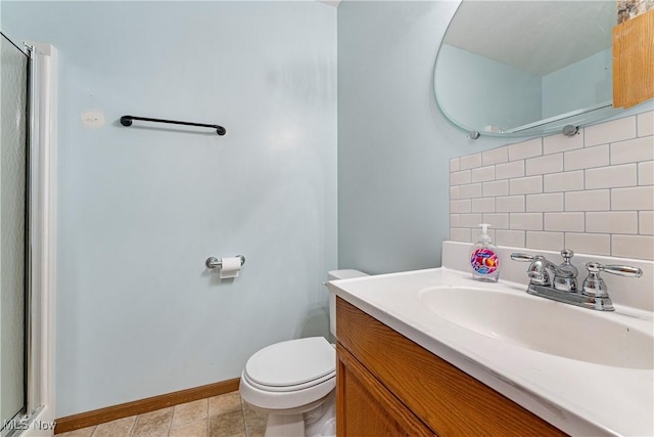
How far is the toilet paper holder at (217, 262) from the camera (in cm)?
144.2
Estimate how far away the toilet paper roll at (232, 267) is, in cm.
144.5
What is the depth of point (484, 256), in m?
0.767
